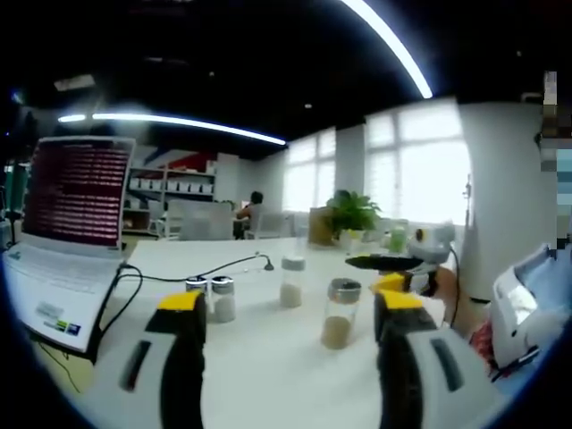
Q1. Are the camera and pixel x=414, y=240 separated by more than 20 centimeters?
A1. Yes.

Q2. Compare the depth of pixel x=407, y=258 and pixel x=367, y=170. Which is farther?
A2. pixel x=367, y=170

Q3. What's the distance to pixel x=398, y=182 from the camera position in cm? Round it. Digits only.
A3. 235

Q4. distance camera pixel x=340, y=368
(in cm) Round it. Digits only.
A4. 20

